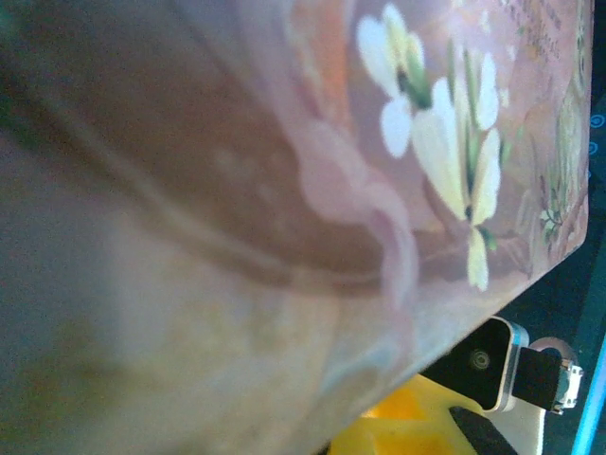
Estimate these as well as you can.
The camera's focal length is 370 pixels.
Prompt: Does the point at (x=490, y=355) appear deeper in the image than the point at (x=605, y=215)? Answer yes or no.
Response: no

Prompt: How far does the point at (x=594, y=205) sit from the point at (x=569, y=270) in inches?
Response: approximately 4 inches

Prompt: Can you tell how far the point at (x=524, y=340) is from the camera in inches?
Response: approximately 7 inches

